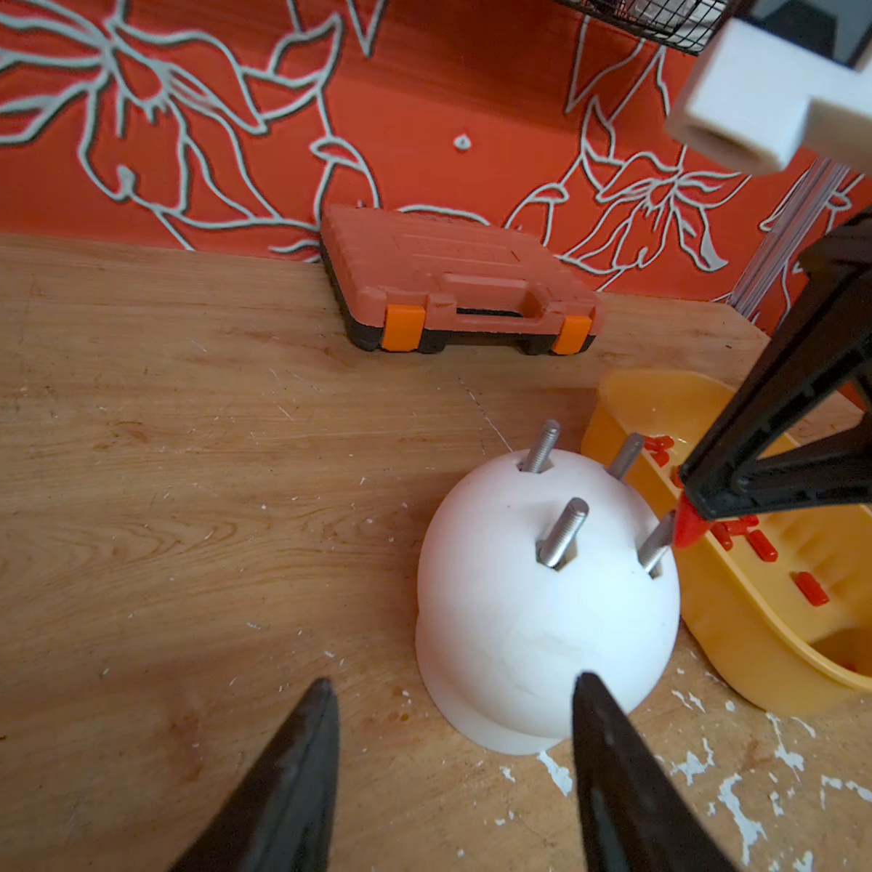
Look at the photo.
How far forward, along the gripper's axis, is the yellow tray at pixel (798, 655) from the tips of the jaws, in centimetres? 10.5 cm
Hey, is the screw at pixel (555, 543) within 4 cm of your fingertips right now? No
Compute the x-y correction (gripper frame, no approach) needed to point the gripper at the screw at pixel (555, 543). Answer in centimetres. 3.7 cm to the right, then 2.6 cm down
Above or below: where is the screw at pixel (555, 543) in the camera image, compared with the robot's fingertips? Above
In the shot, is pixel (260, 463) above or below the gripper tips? Above
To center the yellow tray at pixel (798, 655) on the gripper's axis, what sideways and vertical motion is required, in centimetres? 17.3 cm to the right, then 11.9 cm down
